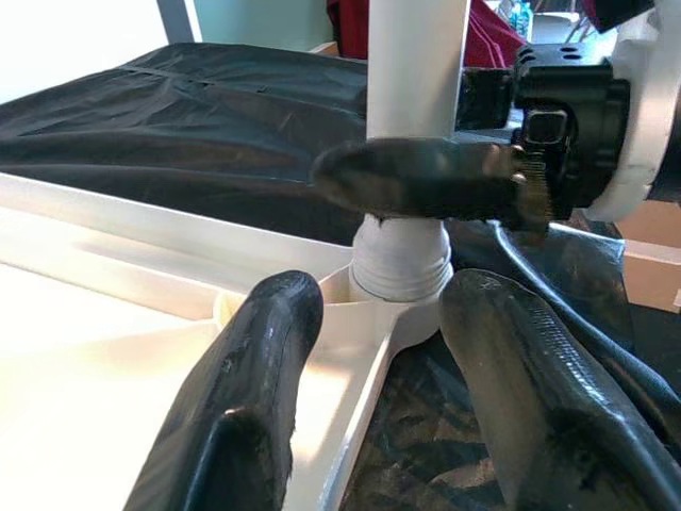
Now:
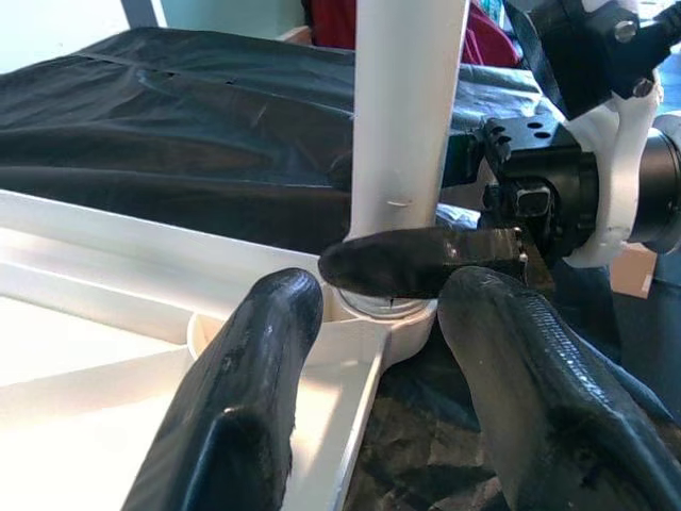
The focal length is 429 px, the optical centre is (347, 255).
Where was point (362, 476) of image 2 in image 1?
[370, 448]
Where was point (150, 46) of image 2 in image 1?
[187, 59]
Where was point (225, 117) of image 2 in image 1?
[254, 123]
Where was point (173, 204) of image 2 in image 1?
[204, 200]
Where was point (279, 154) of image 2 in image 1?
[304, 156]
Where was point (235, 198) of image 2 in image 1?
[261, 195]
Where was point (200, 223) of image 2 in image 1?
[228, 216]
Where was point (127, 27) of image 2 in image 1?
[166, 43]
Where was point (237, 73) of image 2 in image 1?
[267, 83]
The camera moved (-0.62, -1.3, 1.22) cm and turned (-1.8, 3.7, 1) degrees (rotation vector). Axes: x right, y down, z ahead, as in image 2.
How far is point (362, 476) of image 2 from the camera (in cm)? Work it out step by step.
Same point in image 1: (370, 448)
Lens distortion: small
With the camera's turn undone = (370, 448) rotated by (1.8, -3.7, -1) degrees = (345, 432)
Disparity in y = 432 − 476 = -44 px
Pixels from centre = 432 − 255 = 177 px
Depth = (focal length × move down − pixels from centre × move ahead) ÷ disparity = (429 × (-1.3) − 177 × 1.22) ÷ (-44) = (-557.7 − 215.94) ÷ (-44) = -773.64 ÷ (-44) = 17.6 cm
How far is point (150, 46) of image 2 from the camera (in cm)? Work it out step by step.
Same point in image 1: (187, 59)
Lens distortion: small
With the camera's turn undone = (187, 59) rotated by (1.8, -3.7, -1) degrees = (148, 40)
Disparity in y = 40 − 46 = -6 px, too small to triangulate
Depth by eye ≈ 55.4 cm
